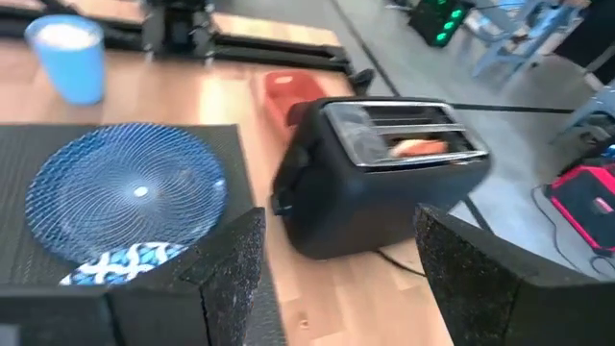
Straight-line distance, the surface at (445, 76) to the toaster at pixel (384, 183): 2.900 m.
Straight-line distance, the surface at (133, 150) to the surface at (376, 280): 0.379 m.
Straight-line distance, the surface at (374, 177) to the surface at (531, 137): 2.907 m.
